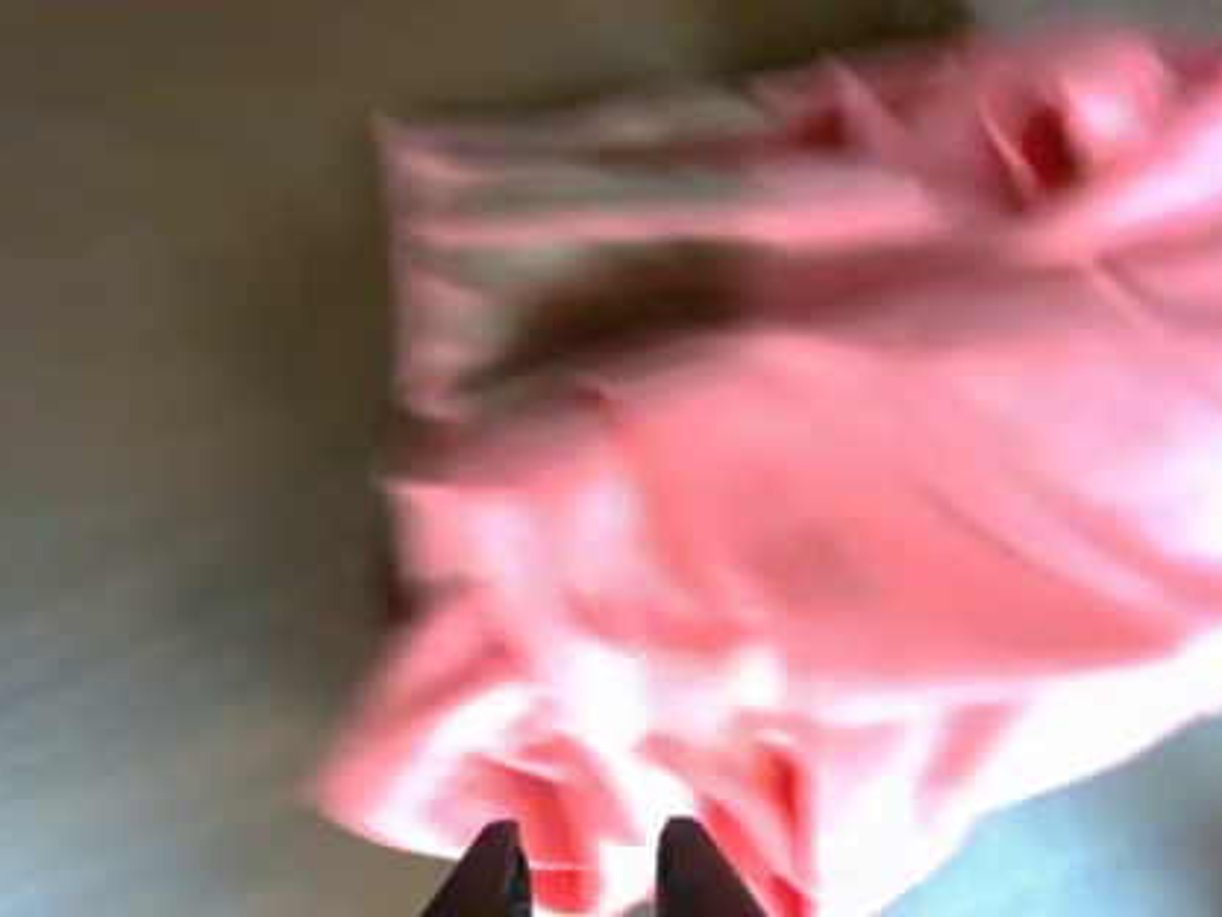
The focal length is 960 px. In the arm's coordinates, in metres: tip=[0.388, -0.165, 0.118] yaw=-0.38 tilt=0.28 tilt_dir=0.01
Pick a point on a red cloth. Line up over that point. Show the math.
Red cloth: pixel (856, 486)
Where the gripper would land: (485, 579)
Offset right in the image ≈ 0.061 m
Offset up in the image ≈ 0.016 m
Image right, in the arm's axes = (cos(yaw), sin(yaw)) = (cos(-0.38), sin(-0.38)) = (0.929, -0.371)
Image up, in the arm's axes = (-sin(yaw), cos(yaw)) = (0.371, 0.929)
Move = offset right × image right + offset up × image up = 0.061 × (0.929, -0.371) + 0.016 × (0.371, 0.929) = (0.063, -0.008) m
Target = tip + move = (0.388, -0.165) + (0.063, -0.008) = (0.451, -0.173) m
Distance to move = √(0.063² + (-0.008)²) = 0.064 m
Lined up to begin with (within 0.02 m)? 0.064 ≥ 0.02, so no
